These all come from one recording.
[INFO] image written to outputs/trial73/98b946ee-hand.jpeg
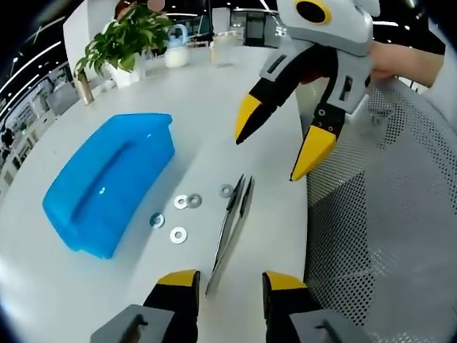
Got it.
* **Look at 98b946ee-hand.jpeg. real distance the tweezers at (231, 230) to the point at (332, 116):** 128 millimetres
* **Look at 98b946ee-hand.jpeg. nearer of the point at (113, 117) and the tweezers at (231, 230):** The tweezers at (231, 230)
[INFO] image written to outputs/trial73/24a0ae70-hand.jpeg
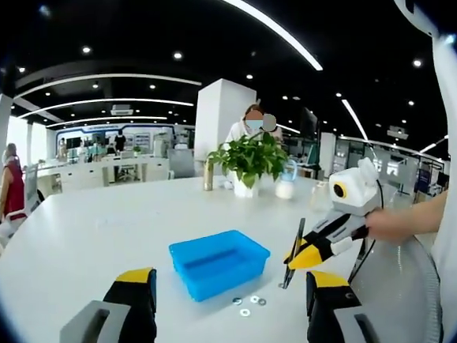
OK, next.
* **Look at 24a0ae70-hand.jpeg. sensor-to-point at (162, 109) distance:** 4772 millimetres
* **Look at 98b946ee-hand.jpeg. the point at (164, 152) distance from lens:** 185 millimetres
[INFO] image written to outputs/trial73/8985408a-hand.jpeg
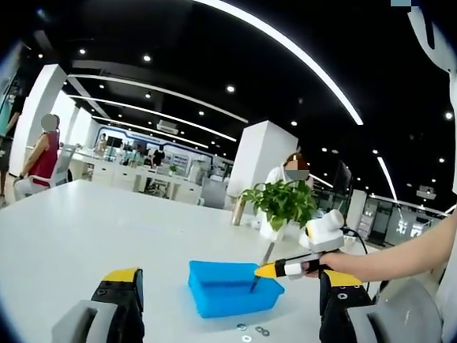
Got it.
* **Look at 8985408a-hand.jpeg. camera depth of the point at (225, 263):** 324 millimetres
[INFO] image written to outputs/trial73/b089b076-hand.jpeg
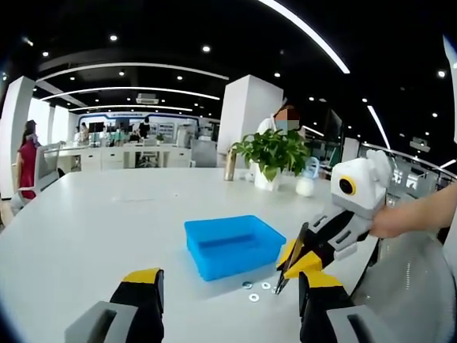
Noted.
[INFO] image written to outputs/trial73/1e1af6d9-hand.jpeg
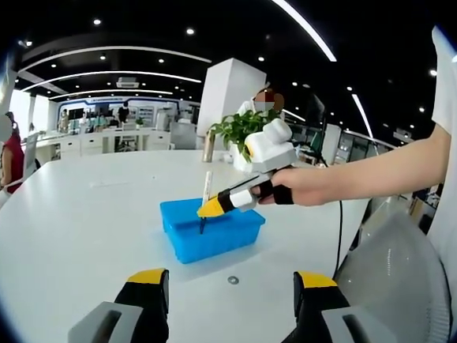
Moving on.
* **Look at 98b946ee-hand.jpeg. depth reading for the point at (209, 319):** 90 millimetres
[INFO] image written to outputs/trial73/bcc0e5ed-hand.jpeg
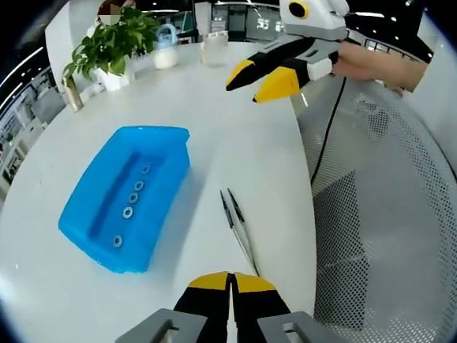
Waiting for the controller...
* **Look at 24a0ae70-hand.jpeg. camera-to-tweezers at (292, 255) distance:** 205 millimetres
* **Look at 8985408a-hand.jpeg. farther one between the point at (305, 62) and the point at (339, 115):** The point at (339, 115)
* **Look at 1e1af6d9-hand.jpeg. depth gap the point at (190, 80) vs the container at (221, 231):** 4189 millimetres
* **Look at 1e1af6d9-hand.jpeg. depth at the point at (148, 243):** 251 millimetres
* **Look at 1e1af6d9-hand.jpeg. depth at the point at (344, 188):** 195 millimetres
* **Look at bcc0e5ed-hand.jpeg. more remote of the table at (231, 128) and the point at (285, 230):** The table at (231, 128)
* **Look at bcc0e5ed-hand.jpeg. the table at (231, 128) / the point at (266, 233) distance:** 183 millimetres
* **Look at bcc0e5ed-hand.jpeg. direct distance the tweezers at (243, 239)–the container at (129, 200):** 152 millimetres
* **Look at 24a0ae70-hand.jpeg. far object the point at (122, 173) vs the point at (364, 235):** The point at (122, 173)
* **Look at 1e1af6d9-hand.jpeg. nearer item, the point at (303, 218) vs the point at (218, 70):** The point at (303, 218)
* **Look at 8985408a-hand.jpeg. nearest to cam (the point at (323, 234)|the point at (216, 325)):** The point at (216, 325)
